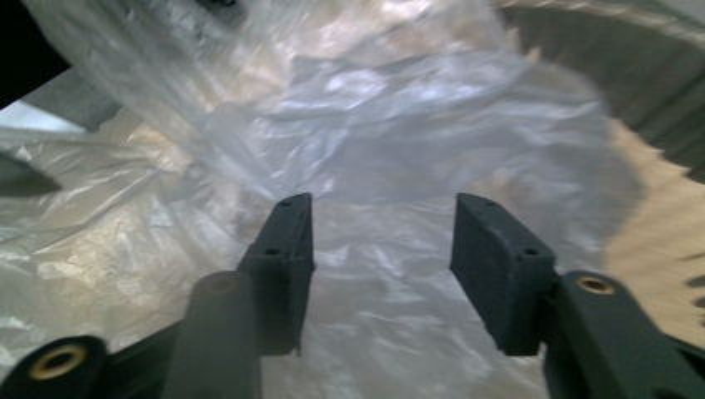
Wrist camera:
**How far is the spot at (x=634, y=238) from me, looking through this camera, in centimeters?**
approx. 35.1 centimeters

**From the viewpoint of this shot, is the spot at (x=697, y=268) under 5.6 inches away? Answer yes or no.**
no

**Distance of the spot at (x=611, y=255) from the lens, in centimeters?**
approx. 34.8 centimeters

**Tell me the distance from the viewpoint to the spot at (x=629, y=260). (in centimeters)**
approx. 34.5 centimeters

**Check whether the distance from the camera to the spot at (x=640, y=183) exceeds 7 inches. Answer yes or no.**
yes

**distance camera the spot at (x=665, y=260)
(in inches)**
approx. 13.4 inches

